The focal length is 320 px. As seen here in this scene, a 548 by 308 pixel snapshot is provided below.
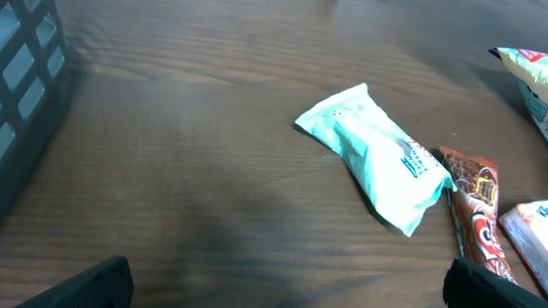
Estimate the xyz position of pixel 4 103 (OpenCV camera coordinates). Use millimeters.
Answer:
(-134, -25, 164)

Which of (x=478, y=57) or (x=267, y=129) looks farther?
(x=478, y=57)

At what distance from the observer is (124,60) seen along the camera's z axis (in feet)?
0.955

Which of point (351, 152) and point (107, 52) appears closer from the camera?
point (351, 152)

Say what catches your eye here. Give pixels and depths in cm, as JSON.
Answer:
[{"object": "teal packet", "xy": [378, 156], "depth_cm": 23.0}, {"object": "brown candy bar", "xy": [478, 211], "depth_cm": 22.5}]

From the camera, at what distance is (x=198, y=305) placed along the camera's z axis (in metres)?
0.183

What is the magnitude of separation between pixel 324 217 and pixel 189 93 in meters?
0.154

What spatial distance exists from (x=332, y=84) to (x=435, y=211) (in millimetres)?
152

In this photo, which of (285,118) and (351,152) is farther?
(285,118)

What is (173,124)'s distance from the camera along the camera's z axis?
0.258 m

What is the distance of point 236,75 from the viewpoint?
30.6cm

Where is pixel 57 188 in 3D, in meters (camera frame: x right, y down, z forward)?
(-0.140, 0.022, 0.211)

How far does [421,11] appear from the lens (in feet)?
1.497

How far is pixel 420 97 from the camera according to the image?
13.21 inches

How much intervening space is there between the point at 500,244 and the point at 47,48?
1.114ft

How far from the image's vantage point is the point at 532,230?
22.2 centimetres

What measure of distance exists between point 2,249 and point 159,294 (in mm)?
91

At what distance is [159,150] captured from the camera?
24.1 centimetres
